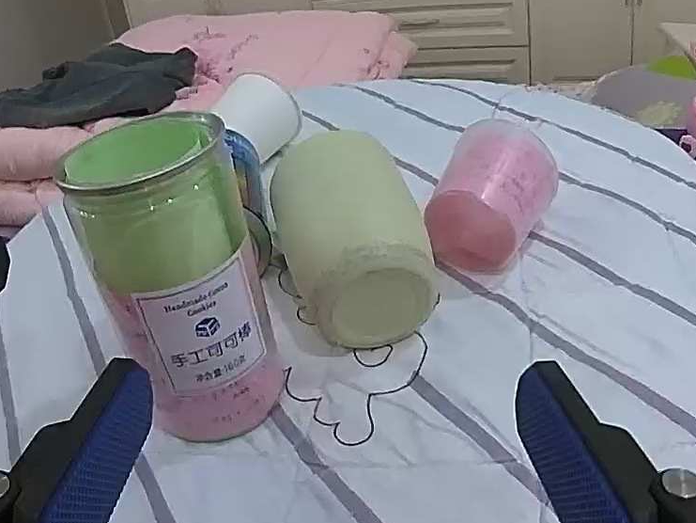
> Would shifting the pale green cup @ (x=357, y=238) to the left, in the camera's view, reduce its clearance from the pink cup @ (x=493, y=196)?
No.
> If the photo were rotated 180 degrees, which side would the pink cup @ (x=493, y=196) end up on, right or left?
Left.
